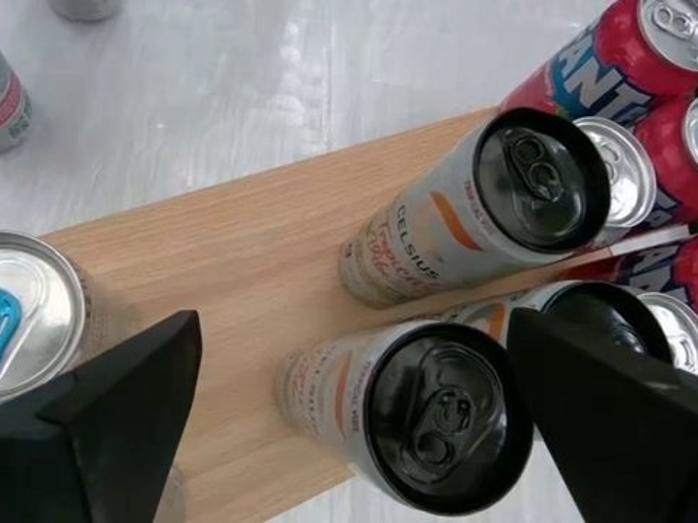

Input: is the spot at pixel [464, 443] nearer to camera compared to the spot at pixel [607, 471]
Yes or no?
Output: No
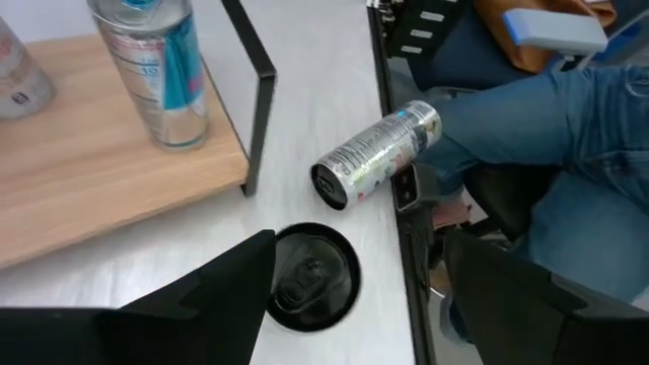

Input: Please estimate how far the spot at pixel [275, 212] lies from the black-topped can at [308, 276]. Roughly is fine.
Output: 179 mm
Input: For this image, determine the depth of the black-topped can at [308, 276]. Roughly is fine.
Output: 160 mm
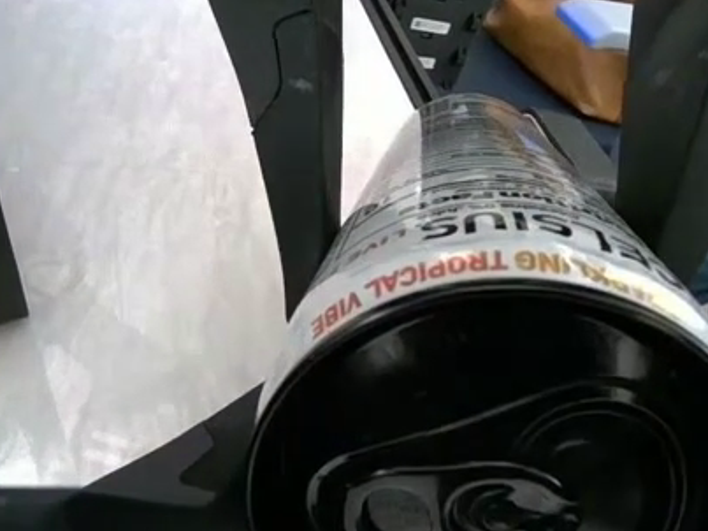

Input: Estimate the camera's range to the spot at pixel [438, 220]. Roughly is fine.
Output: 73 mm
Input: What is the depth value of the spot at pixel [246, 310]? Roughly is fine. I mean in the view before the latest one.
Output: 79 mm
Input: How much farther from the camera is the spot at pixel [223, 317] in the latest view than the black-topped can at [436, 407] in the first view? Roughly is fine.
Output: 32 mm
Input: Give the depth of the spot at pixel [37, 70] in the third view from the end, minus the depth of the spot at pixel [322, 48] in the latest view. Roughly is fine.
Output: 223 mm
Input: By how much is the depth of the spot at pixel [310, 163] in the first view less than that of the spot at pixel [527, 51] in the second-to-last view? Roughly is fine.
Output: 630 mm
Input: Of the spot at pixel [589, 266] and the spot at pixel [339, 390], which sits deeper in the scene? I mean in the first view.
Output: The spot at pixel [589, 266]
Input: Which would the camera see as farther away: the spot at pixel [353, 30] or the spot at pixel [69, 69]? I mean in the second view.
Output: The spot at pixel [353, 30]
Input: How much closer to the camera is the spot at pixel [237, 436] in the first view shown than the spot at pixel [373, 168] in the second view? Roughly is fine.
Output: 49 mm
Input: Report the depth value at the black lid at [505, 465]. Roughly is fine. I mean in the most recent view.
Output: 64 mm
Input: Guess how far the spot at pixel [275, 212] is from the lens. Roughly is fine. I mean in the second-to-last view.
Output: 333 mm
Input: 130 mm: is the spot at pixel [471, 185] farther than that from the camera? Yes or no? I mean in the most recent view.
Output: No
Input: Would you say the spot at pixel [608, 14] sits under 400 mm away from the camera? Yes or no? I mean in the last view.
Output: No
